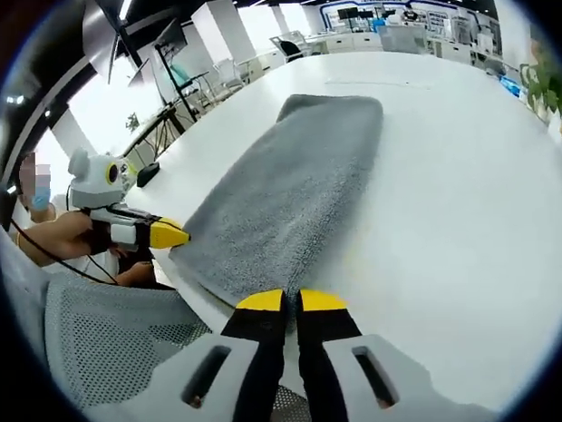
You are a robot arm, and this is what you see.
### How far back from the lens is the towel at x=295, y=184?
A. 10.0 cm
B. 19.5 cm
B

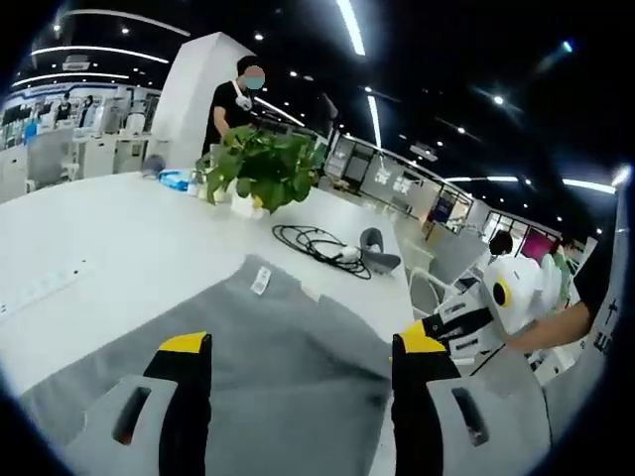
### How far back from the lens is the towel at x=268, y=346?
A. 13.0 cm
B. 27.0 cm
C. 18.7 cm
B

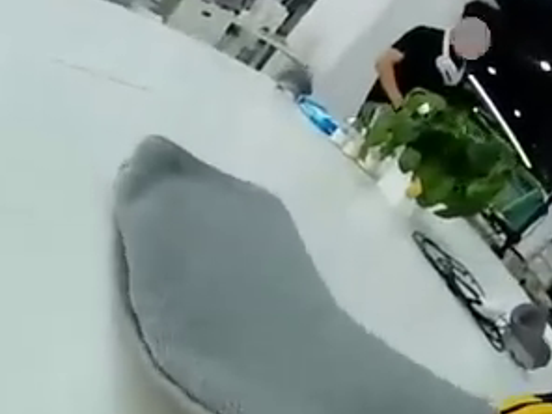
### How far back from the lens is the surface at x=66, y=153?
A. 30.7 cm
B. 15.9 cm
A

